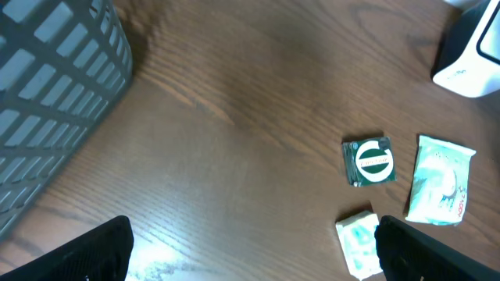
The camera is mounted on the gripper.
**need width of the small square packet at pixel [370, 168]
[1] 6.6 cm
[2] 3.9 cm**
1

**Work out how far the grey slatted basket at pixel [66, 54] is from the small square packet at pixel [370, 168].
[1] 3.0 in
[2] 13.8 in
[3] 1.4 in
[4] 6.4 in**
2

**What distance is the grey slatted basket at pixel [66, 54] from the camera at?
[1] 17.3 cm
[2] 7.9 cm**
1

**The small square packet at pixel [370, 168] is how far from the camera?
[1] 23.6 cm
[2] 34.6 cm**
2

